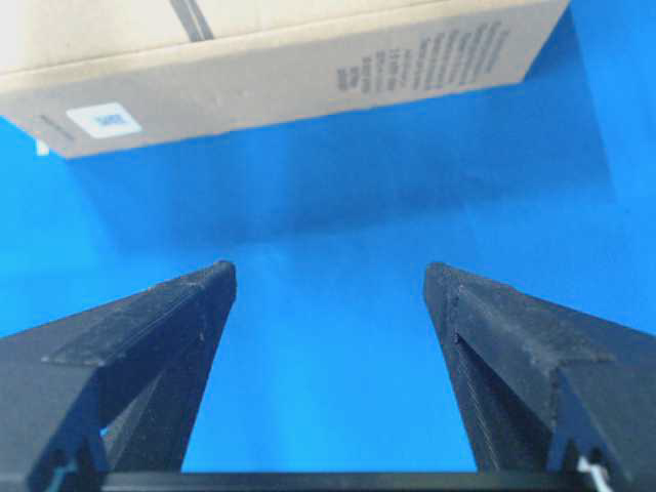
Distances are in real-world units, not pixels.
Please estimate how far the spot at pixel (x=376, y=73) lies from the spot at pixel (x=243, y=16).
Around 6.3 centimetres, point to point.
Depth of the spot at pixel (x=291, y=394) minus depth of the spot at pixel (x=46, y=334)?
The gap is 17.7 centimetres.
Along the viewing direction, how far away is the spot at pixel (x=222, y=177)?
Its depth is about 28.9 centimetres.
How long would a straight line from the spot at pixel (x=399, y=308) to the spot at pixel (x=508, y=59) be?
They're about 10.9 centimetres apart.
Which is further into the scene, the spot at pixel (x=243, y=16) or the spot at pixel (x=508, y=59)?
the spot at pixel (x=508, y=59)
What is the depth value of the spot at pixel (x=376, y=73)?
It's 26.0 centimetres away.
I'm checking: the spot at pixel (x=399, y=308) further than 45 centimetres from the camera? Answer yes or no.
No.
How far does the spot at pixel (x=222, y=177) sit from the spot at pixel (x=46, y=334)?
Around 19.7 centimetres, point to point.
